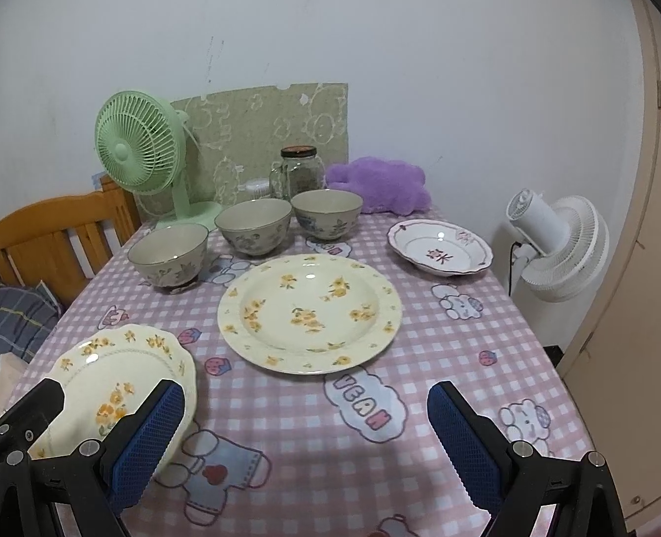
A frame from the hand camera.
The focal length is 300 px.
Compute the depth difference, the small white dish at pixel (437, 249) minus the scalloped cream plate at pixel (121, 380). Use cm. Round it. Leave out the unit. 24
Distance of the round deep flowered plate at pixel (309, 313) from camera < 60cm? yes
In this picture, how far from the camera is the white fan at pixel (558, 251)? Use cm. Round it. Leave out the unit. 57
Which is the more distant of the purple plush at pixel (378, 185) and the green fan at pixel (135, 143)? purple plush
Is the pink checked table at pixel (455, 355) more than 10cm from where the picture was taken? yes
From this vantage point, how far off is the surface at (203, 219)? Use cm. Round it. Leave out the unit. 59
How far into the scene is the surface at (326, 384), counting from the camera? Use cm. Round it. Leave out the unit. 28
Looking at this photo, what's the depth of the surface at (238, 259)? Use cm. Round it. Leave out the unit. 48
